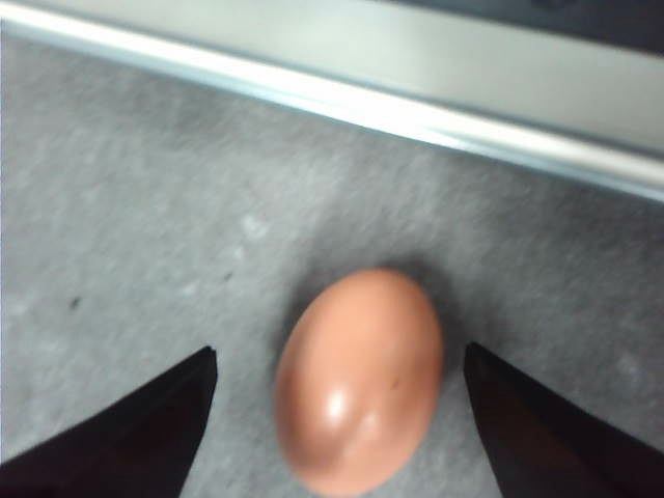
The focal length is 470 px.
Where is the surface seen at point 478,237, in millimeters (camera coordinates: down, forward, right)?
(-3, 151, 45)

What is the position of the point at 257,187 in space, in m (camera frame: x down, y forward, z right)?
(-0.021, 0.166, -0.029)

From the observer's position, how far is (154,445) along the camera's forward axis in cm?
9.0

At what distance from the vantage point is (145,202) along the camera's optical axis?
171 mm

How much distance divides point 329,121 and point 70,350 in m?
0.121

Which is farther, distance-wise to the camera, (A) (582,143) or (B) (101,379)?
(B) (101,379)

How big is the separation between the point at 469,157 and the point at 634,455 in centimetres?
10.6

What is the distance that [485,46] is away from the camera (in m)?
0.100

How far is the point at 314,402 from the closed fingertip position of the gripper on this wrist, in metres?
0.014

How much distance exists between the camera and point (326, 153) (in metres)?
0.165

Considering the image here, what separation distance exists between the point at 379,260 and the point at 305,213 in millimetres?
31

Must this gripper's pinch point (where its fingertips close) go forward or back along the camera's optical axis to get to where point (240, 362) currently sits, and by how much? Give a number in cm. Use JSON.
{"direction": "forward", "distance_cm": 3.0}

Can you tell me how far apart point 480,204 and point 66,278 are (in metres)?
0.147

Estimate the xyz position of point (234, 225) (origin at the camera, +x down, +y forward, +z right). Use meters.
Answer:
(-0.008, 0.164, -0.037)

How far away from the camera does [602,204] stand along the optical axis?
0.486 ft

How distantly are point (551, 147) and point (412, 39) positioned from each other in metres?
0.047

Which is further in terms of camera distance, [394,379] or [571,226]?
[571,226]

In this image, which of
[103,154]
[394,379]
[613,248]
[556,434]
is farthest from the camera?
[103,154]

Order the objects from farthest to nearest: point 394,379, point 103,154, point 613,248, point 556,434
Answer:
point 103,154, point 613,248, point 394,379, point 556,434

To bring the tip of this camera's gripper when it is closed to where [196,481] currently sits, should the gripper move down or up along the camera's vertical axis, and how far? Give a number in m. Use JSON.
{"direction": "down", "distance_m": 0.044}

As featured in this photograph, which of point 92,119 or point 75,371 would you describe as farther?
point 92,119

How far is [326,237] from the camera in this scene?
15.8cm

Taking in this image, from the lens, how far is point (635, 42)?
88mm

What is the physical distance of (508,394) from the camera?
9.5cm

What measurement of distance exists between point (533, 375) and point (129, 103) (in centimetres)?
17.3

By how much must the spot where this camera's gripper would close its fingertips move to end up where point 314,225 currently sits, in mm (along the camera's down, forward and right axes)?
(-37, 37, -10)

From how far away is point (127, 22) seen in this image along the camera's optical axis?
145mm
